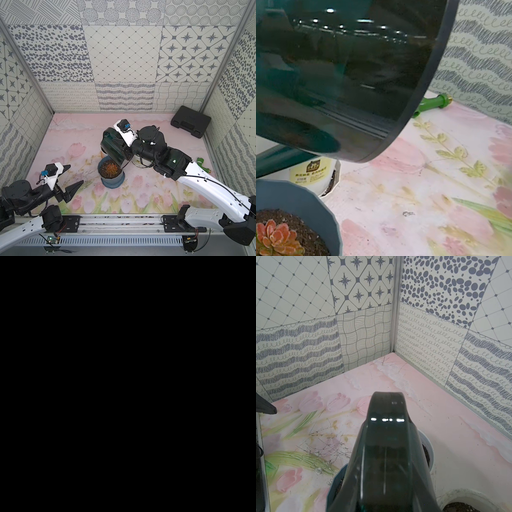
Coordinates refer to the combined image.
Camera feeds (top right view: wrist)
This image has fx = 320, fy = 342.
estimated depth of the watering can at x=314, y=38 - 19.6 centimetres
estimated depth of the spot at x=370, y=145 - 24.6 centimetres
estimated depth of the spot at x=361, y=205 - 51.9 centimetres
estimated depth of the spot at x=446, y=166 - 64.2 centimetres
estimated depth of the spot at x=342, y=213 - 49.4 centimetres
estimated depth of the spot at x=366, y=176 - 57.3 centimetres
